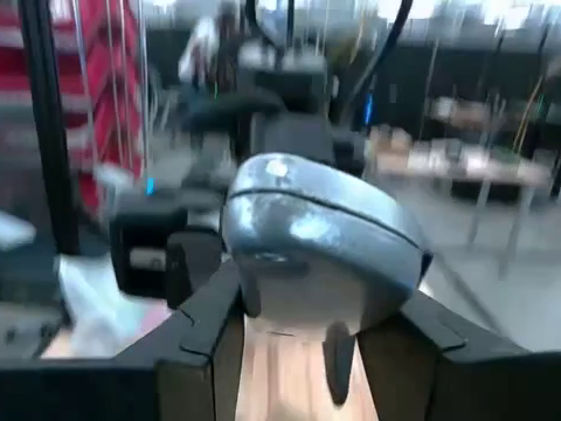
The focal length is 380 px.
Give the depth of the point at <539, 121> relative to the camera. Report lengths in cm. 381.0
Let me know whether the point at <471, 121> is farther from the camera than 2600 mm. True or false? True
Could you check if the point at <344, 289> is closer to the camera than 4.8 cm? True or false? False
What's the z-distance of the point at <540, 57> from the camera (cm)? 373.6
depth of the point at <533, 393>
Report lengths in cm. 4.3
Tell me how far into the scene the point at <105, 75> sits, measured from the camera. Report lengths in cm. 220.7
